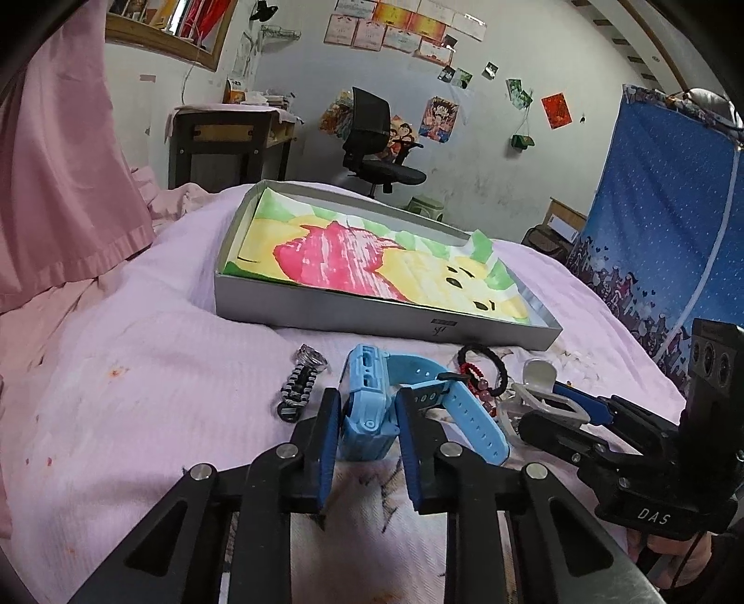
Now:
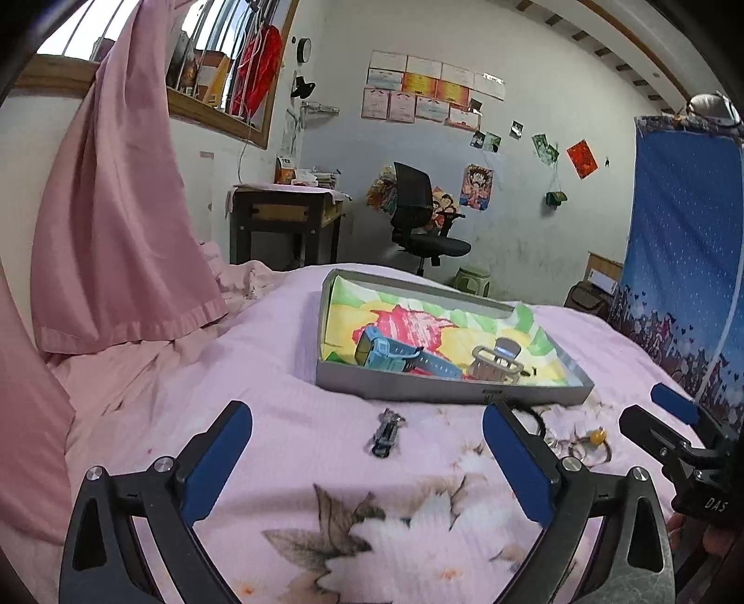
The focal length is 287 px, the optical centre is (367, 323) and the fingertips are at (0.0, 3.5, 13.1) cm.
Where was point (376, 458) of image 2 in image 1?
[282, 423]
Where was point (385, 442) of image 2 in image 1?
[296, 397]
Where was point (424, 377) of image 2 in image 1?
[358, 298]
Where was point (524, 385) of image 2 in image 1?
[482, 318]
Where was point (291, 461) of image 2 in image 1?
[170, 428]
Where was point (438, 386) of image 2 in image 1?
[376, 312]
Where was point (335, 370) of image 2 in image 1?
[238, 287]
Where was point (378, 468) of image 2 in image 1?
[283, 437]
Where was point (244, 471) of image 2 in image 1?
[110, 444]
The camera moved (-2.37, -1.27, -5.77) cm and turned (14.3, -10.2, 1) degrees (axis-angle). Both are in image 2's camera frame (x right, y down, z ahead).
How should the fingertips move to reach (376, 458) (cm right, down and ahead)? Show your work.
Match in image 1: (282, 423)
Lens distortion: too large to triangulate
Depth by eye ≈ 16.6 cm
Right of the camera ≈ 0.6 cm
Down from the camera ≈ 8.5 cm
Offset = (right, down, depth) - fingertips = (0.6, 8.5, 16.6) - (0.0, 3.5, 13.1) = (0.6, 5.0, 3.5) cm
Between the fingers? no
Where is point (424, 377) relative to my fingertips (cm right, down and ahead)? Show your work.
Match in image 1: (358, 298)
Lens distortion: too large to triangulate
Depth by eye ≈ 23.8 cm
Right of the camera ≈ 4.9 cm
Down from the camera ≈ 4.6 cm
Offset = (right, down, depth) - fingertips = (4.9, 4.6, 23.8) - (0.0, 3.5, 13.1) = (4.9, 1.1, 10.7) cm
Between the fingers? no
